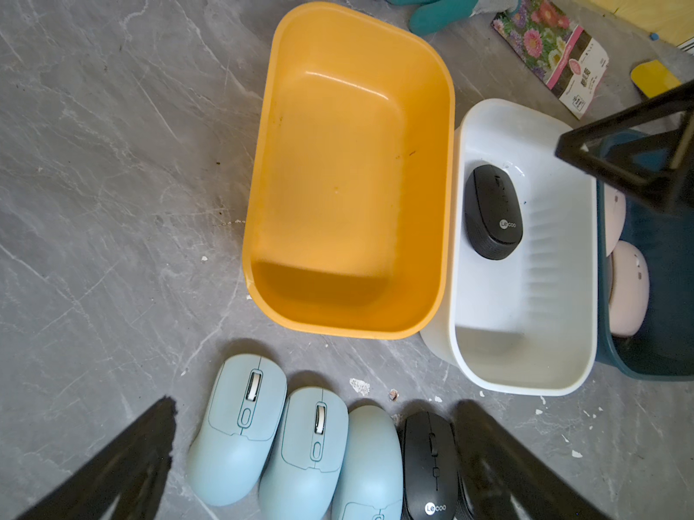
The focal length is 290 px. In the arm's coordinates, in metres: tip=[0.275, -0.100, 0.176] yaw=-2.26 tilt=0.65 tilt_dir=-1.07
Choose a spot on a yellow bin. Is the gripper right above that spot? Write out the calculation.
Yellow bin: pixel (347, 255)
Where the gripper would land: (259, 338)
Error right in the picture ≈ 0.083 m
Error up in the picture ≈ 0.071 m
Picture right, in the arm's axes = (cos(yaw), sin(yaw)) = (cos(-2.26), sin(-2.26)) = (-0.636, -0.772)
Picture up, in the arm's axes = (-sin(yaw), cos(yaw)) = (0.772, -0.636)
Move = error right * picture right + error up * picture up = 0.083 * (-0.636, -0.772) + 0.071 * (0.772, -0.636) = (0.002, -0.109) m
Goal = tip + move = (0.275, -0.100) + (0.002, -0.109) = (0.277, -0.209) m
Distance to move = sqrt(0.002^2 + (-0.109)^2) = 0.109 m
Lined up (within 0.02 m)? 0.109 >= 0.02, so no
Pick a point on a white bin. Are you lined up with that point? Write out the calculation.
White bin: pixel (512, 327)
Where the gripper would land: (259, 338)
Error right in the picture ≈ 0.276 m
Error up in the picture ≈ 0.000 m
Picture right, in the arm's axes = (cos(yaw), sin(yaw)) = (cos(-2.26), sin(-2.26)) = (-0.636, -0.772)
Picture up, in the arm's axes = (-sin(yaw), cos(yaw)) = (0.772, -0.636)
Move = error right * picture right + error up * picture up = 0.276 * (-0.636, -0.772) + 0.000 * (0.772, -0.636) = (-0.176, -0.213) m
Goal = tip + move = (0.275, -0.100) + (-0.176, -0.213) = (0.099, -0.313) m
Distance to move = sqrt((-0.176)^2 + (-0.213)^2) = 0.276 m
Lined up (within 0.02 m)? 0.276 >= 0.02, so no
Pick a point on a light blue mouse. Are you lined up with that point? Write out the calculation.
Light blue mouse: pixel (231, 445)
Where the gripper would land: (259, 338)
Error right in the picture ≈ -0.023 m
Error up in the picture ≈ -0.064 m
Picture right, in the arm's axes = (cos(yaw), sin(yaw)) = (cos(-2.26), sin(-2.26)) = (-0.636, -0.772)
Picture up, in the arm's axes = (-sin(yaw), cos(yaw)) = (0.772, -0.636)
Move = error right * picture right + error up * picture up = -0.023 * (-0.636, -0.772) + (-0.064) * (0.772, -0.636) = (-0.035, 0.058) m
Goal = tip + move = (0.275, -0.100) + (-0.035, 0.058) = (0.240, -0.042) m
Distance to move = sqrt((-0.035)^2 + 0.058^2) = 0.068 m
Lined up (within 0.02 m)? 0.068 >= 0.02, so no
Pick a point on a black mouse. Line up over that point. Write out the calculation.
Black mouse: pixel (492, 203)
Where the gripper would land: (259, 338)
Error right in the picture ≈ 0.227 m
Error up in the picture ≈ 0.121 m
Picture right, in the arm's axes = (cos(yaw), sin(yaw)) = (cos(-2.26), sin(-2.26)) = (-0.636, -0.772)
Picture up, in the arm's axes = (-sin(yaw), cos(yaw)) = (0.772, -0.636)
Move = error right * picture right + error up * picture up = 0.227 * (-0.636, -0.772) + 0.121 * (0.772, -0.636) = (-0.051, -0.252) m
Goal = tip + move = (0.275, -0.100) + (-0.051, -0.252) = (0.224, -0.352) m
Distance to move = sqrt((-0.051)^2 + (-0.252)^2) = 0.257 m
Lined up already (within 0.02 m)? 0.257 >= 0.02, so no
